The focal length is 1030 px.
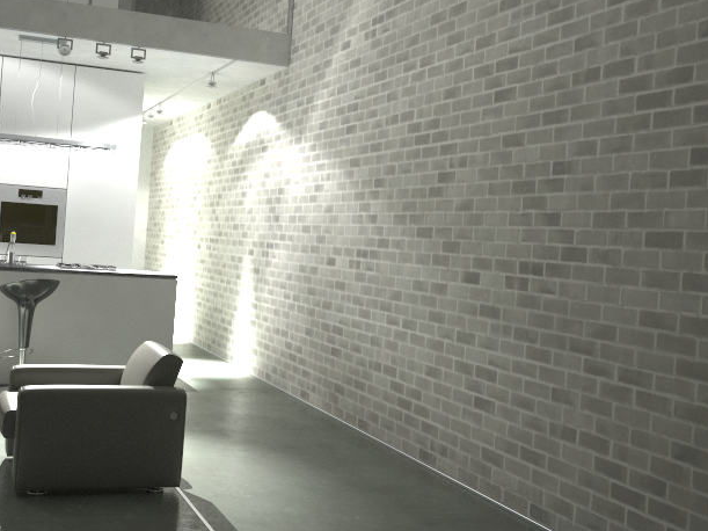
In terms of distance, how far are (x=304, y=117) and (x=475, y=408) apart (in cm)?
408

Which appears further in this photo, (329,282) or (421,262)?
(329,282)

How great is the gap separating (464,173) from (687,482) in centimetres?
256

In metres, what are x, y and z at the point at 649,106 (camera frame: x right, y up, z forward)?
(1.31, 0.71, 4.53)

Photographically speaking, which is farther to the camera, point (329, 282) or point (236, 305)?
point (236, 305)

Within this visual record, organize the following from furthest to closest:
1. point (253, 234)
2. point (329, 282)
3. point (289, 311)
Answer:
1. point (253, 234)
2. point (289, 311)
3. point (329, 282)

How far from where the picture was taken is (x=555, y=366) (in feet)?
16.8

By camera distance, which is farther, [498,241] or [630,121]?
[498,241]

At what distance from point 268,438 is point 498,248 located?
7.48ft

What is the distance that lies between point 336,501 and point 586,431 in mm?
1403

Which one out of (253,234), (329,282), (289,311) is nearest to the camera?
(329,282)

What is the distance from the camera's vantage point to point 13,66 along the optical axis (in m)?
10.2

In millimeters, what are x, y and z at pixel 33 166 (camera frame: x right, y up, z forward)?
(-3219, 996, 10331)

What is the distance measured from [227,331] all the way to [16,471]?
616cm

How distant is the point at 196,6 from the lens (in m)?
13.8

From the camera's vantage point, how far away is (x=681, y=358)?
4251 mm

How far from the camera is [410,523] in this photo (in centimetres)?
511

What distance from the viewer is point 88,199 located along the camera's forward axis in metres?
10.5

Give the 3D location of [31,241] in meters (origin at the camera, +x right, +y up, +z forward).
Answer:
(-3.23, 0.24, 10.36)

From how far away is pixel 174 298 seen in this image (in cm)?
899

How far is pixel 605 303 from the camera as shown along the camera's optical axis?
15.6 feet

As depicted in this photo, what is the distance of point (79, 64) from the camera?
10.5 meters

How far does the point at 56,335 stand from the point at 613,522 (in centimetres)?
546
